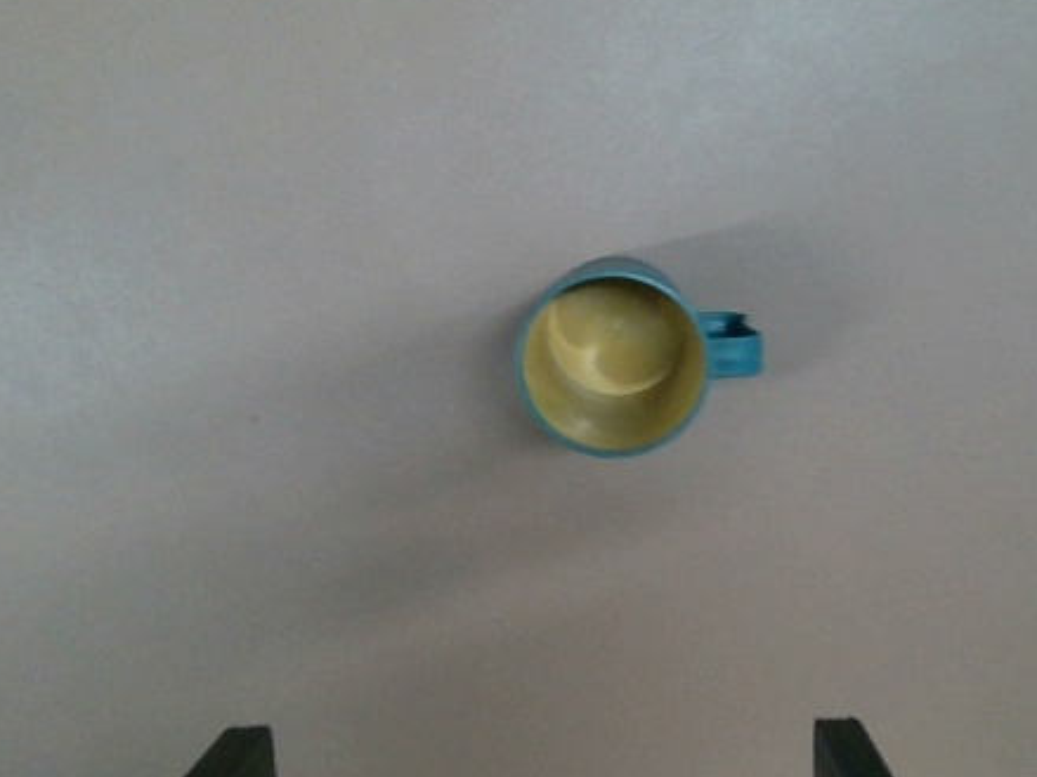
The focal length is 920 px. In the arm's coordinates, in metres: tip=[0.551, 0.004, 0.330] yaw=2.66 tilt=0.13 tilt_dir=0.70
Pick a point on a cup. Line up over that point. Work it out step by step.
Cup: at (617, 362)
Where the gripper would land: (615, 366)
Gap right in the image ≈ 0.001 m
Gap up in the image ≈ 0.002 m
Image right, in the arm's axes = (cos(yaw), sin(yaw)) = (cos(2.66), sin(2.66)) = (-0.886, 0.463)
Image up, in the arm's axes = (-sin(yaw), cos(yaw)) = (-0.463, -0.886)
Move = gap right × image right + gap up × image up = 0.001 × (-0.886, 0.463) + 0.002 × (-0.463, -0.886) = (-0.002, -0.001) m
Goal = tip + move = (0.551, 0.004) + (-0.002, -0.001) = (0.549, 0.003) m
Distance to move = √((-0.002)² + (-0.001)²) = 0.002 m
Already lined up (within 0.02 m)? 0.002 < 0.02, so yes
